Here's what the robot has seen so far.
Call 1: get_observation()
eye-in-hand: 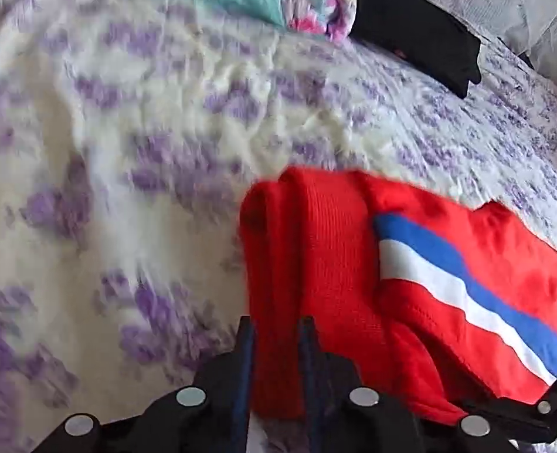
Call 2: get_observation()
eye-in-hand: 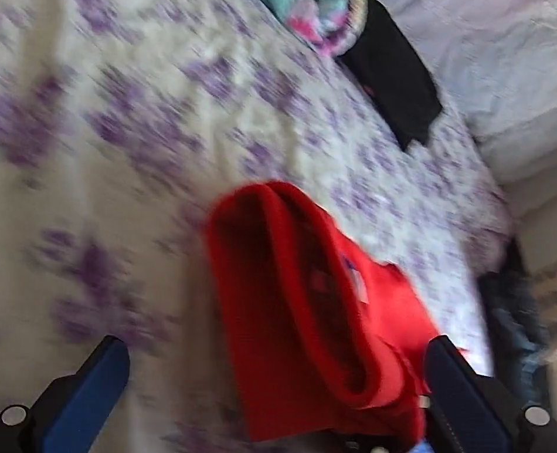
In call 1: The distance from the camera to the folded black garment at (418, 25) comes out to 535mm.
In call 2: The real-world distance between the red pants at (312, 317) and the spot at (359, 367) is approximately 25mm.
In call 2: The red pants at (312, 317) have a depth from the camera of 124mm.
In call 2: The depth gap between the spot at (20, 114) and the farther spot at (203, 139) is 91mm.
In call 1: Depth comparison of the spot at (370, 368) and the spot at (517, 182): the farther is the spot at (517, 182).
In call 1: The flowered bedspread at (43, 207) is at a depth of 134mm.
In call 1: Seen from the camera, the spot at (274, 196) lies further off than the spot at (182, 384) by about 38mm.
